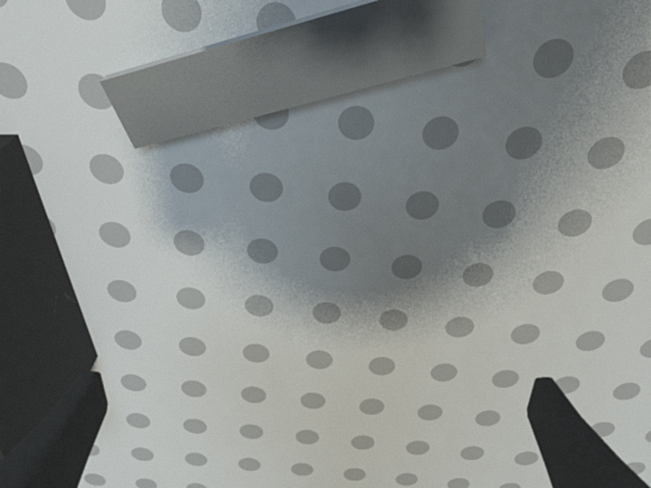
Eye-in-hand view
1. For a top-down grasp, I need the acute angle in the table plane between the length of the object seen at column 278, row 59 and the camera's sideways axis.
16°
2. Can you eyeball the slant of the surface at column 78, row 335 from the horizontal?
90°
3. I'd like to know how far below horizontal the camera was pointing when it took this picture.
55°
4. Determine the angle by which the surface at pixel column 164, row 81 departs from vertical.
90°
